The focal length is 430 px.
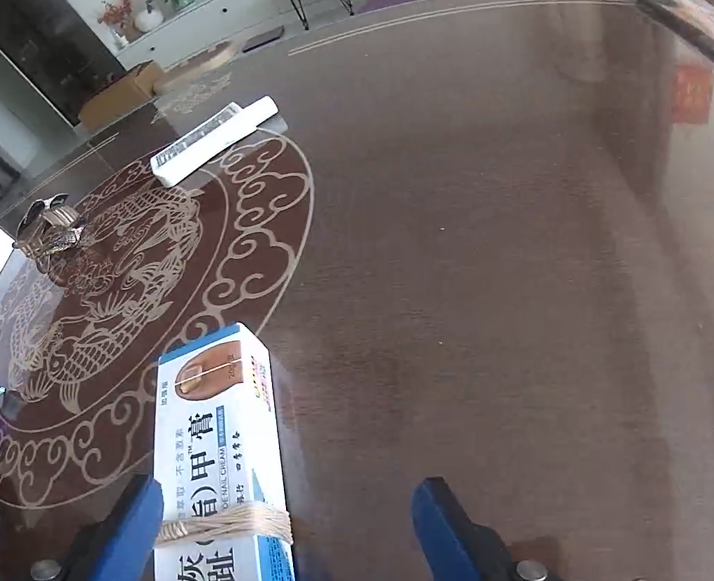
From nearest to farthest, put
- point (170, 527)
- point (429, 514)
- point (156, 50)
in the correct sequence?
1. point (429, 514)
2. point (170, 527)
3. point (156, 50)

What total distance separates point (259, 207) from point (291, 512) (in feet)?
0.571

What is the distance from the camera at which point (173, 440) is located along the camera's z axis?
0.136 m

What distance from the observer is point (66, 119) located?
9.551ft

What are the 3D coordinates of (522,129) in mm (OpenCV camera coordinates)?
(95, -93, 219)

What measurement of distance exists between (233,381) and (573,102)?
247 millimetres

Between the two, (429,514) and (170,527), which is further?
(170,527)

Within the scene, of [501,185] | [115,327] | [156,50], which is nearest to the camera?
[501,185]

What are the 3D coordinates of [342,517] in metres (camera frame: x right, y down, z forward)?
(-0.003, 0.074, 0.127)

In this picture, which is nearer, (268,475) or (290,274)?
(268,475)

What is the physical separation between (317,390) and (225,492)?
0.179ft

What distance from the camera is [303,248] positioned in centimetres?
21.2

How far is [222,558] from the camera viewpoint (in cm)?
10.4

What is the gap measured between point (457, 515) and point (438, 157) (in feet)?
0.604

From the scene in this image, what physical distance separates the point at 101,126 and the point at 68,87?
0.653 metres

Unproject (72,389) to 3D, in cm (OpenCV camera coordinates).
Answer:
(-16.9, 5.4, 21.2)

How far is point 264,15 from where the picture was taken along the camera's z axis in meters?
2.361

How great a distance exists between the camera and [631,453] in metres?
0.110

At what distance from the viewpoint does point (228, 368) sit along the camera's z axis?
0.149 m

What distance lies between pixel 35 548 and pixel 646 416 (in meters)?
0.286

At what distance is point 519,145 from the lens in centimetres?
21.1

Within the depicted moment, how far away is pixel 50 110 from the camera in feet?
10.797

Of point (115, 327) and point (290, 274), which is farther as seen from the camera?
point (115, 327)
